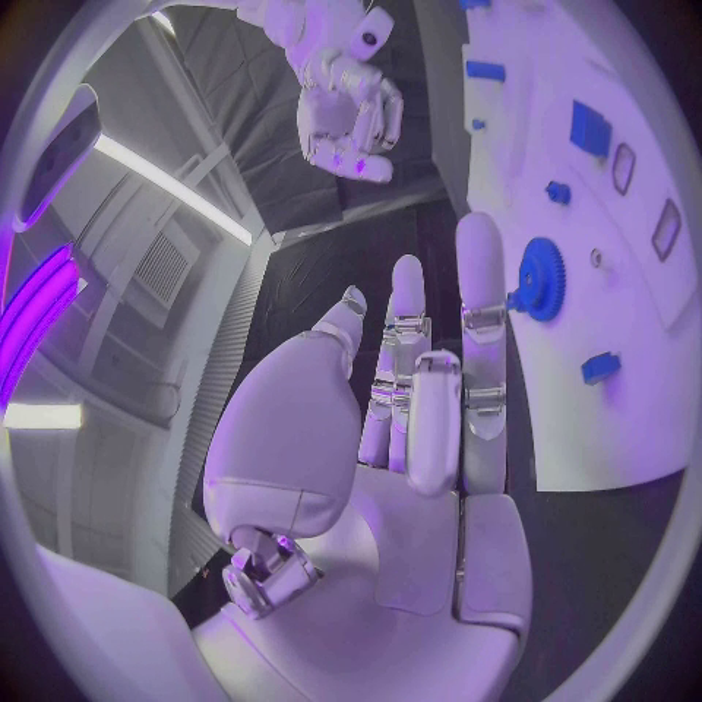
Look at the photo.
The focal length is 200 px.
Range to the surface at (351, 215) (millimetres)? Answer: 1179
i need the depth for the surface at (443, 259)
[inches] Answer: 30.1
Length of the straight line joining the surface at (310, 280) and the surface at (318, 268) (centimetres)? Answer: 7.2
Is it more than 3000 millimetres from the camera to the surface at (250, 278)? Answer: no
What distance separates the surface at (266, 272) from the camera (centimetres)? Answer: 139.3
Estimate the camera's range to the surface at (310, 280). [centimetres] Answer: 109.5
